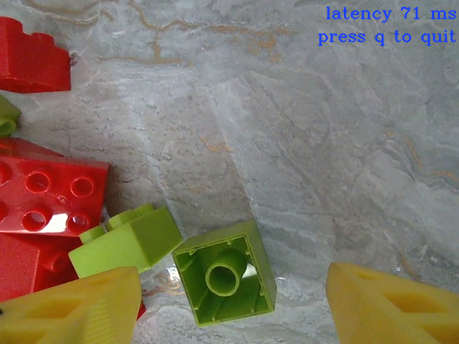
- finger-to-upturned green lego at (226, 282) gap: 2.5 cm
